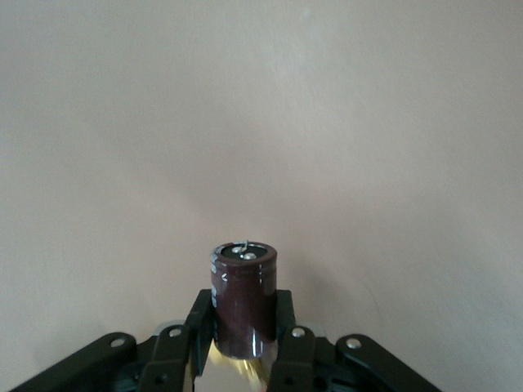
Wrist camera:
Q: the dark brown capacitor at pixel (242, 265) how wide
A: About 1.1 in across.
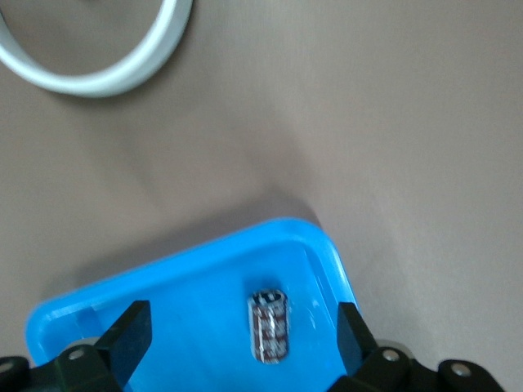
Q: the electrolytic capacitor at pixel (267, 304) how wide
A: About 1.1 in across.
